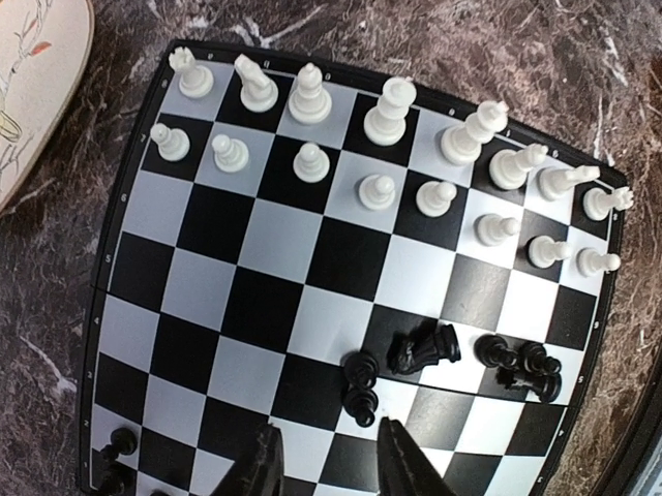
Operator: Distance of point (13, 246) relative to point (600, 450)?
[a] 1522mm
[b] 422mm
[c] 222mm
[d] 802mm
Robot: [b] 422mm
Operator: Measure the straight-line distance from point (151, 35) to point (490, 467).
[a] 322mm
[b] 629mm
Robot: [a] 322mm
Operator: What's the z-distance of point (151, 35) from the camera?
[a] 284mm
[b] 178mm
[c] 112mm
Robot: [b] 178mm
